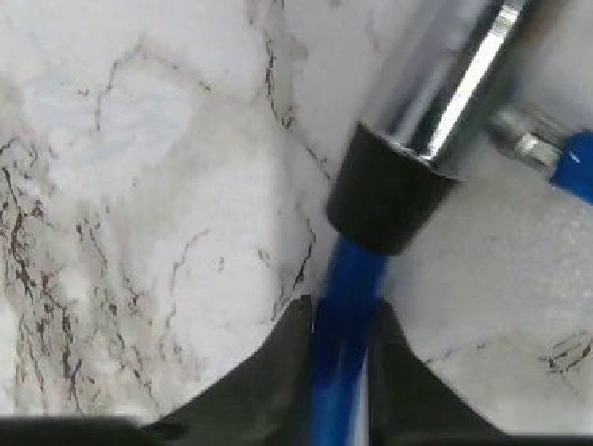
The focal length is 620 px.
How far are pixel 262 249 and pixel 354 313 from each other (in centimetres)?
2.8

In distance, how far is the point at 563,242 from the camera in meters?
0.135

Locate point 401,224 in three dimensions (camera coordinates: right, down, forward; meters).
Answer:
(0.021, 0.000, 0.123)

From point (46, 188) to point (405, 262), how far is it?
0.283 feet

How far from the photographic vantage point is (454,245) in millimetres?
140

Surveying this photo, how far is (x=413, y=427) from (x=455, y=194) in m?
0.071

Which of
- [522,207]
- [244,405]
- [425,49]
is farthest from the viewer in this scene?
[522,207]

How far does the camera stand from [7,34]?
14.2 centimetres

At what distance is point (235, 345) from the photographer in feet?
0.527

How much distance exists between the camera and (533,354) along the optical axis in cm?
14.7

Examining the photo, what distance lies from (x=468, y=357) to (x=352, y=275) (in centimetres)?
4.2

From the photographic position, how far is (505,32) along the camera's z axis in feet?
0.357

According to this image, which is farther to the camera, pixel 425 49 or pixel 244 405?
pixel 425 49

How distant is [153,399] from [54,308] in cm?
3.5

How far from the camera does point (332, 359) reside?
0.444ft

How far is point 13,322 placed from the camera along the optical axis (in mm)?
170

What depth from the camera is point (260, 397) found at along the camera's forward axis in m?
0.095

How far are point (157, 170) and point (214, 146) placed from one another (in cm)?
1.5

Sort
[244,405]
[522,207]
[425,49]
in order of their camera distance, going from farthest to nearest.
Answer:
[522,207], [425,49], [244,405]

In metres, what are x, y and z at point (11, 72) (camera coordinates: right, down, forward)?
(-0.062, -0.033, 0.145)

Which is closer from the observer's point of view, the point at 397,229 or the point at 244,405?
the point at 244,405

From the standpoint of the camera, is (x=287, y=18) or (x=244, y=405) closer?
(x=244, y=405)

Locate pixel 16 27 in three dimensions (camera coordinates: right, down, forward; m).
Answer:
(-0.059, -0.042, 0.141)
